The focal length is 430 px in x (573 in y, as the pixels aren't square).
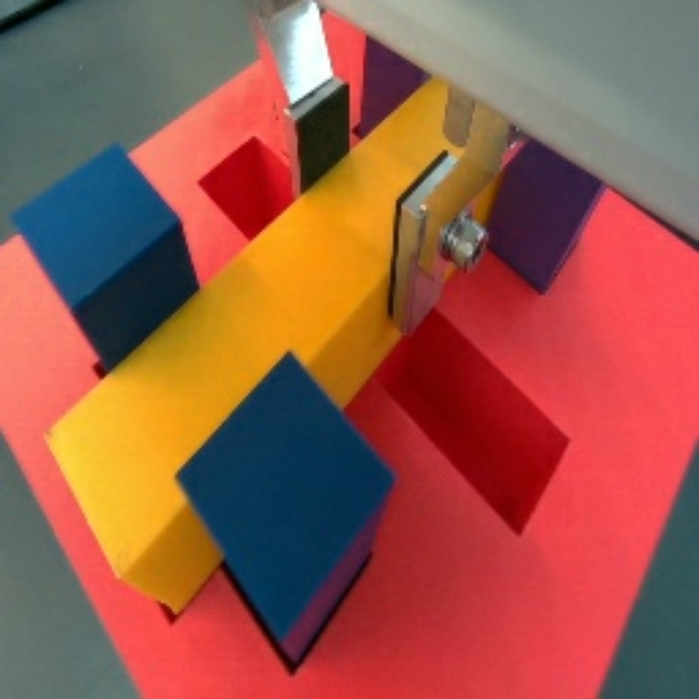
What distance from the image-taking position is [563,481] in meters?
0.138

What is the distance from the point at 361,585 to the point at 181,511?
56 millimetres

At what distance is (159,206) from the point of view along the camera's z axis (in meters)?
0.106

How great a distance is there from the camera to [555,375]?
0.154 metres

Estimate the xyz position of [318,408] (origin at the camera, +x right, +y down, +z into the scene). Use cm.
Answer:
(-0.5, 0.9, 8.6)

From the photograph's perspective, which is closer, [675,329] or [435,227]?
[435,227]

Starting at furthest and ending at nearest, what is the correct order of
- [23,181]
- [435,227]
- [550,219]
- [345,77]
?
[23,181], [345,77], [550,219], [435,227]

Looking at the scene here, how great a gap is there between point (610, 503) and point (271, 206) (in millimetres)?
175

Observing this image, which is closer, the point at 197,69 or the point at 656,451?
the point at 656,451

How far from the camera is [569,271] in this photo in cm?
17.3

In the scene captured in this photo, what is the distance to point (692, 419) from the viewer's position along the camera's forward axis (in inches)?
5.85

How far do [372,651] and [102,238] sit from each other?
0.107 metres

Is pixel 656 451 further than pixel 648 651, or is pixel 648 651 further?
pixel 648 651

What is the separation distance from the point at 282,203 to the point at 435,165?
0.113 meters

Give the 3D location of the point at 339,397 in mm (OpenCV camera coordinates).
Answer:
(-1, 11, 135)

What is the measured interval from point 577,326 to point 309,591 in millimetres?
136

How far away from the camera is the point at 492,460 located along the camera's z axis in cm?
18.2

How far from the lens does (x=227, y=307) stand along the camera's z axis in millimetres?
118

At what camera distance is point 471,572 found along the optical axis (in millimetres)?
126

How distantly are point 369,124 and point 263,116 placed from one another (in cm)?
5.3

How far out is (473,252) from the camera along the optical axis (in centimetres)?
10.8

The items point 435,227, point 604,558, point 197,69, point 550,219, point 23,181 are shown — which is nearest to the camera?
point 435,227

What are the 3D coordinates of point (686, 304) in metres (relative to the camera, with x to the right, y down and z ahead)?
(0.138, -0.013, 0.169)
